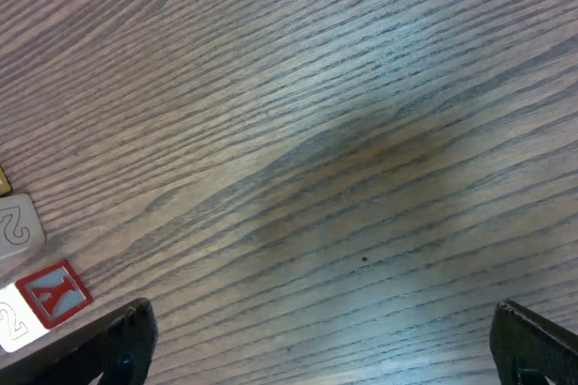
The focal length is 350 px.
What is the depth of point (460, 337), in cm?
16.6
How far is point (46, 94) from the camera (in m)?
0.178
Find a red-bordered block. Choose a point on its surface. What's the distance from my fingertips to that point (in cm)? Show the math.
Where the fingertips would meet: at (320, 318), depth ≈ 9.5 cm
Red-bordered block: at (51, 289), depth ≈ 18.1 cm
Forward = object depth − fingertip depth = 18.1 − 9.5 = 8.6 cm
Right of the fingertips ≈ -14.2 cm
Down from the fingertips ≈ 1.7 cm
Straight-line distance = √(forward² + right² + down²) = √(8.6² + (-14.2)² + 1.7²) = 16.7 cm
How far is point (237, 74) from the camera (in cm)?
15.9
